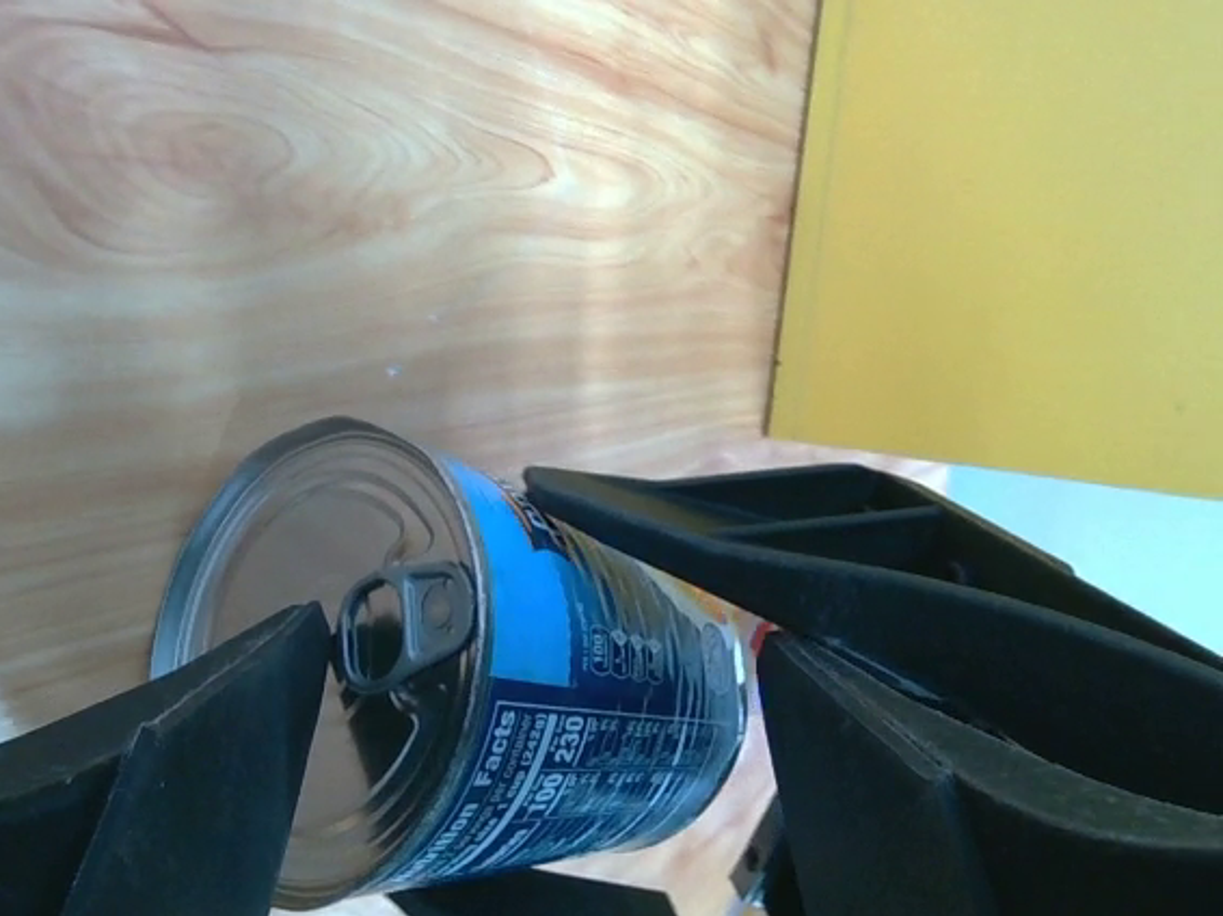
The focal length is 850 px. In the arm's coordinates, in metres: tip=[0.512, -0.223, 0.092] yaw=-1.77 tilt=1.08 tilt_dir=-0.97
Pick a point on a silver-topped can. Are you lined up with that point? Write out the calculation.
Silver-topped can: at (534, 707)
Where the gripper would land if lowered straight down: (540, 631)
Offset right in the image ~ -0.008 m
Offset up in the image ~ -0.010 m
Image right, in the arm's axes = (cos(yaw), sin(yaw)) = (cos(-1.77), sin(-1.77)) = (-0.198, -0.980)
Image up, in the arm's axes = (-sin(yaw), cos(yaw)) = (0.980, -0.198)
Move = offset right * image right + offset up * image up = -0.008 * (-0.198, -0.980) + (-0.010) * (0.980, -0.198) = (-0.008, 0.010) m
New position = tip + move = (0.512, -0.223) + (-0.008, 0.010) = (0.504, -0.213) m
Distance to move = sqrt((-0.008)**2 + 0.010**2) = 0.013 m
Lined up (within 0.02 m)? 0.013 < 0.02, so yes
